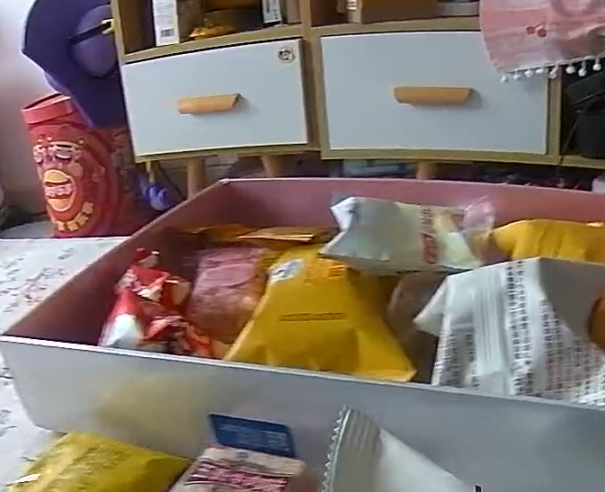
Input: How far away does pixel (289, 346) sit from the point where this was shot (cm)? Tell me briefly.
Output: 24.0 centimeters, roughly.
Input: Depth ordering question: pixel (508, 413) in front of pixel (450, 169) relative to the camera? True or false?
Output: True
Input: Pixel (366, 316) from pixel (450, 169), distance (cm)? Answer in a sentence.
Output: My estimate is 91.0 centimeters.
